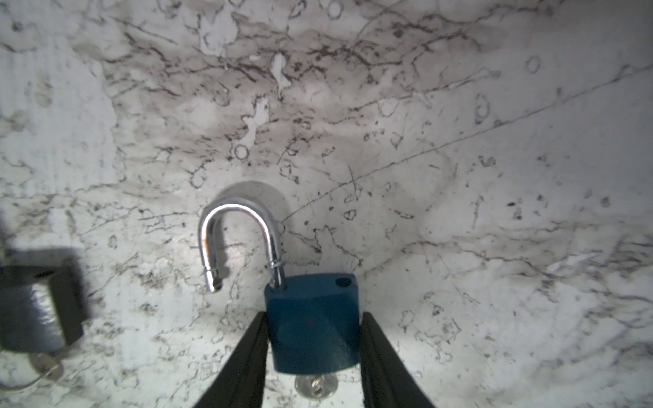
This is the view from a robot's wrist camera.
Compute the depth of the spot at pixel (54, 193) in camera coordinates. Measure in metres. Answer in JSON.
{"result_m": 0.087}

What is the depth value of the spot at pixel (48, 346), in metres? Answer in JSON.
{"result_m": 0.088}

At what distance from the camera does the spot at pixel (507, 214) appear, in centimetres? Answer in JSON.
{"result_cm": 9.6}

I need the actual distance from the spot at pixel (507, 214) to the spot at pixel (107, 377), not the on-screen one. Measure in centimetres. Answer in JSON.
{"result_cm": 19.2}

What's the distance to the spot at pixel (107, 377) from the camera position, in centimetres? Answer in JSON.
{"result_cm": 10.6}

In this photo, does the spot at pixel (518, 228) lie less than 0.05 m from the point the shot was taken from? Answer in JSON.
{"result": false}

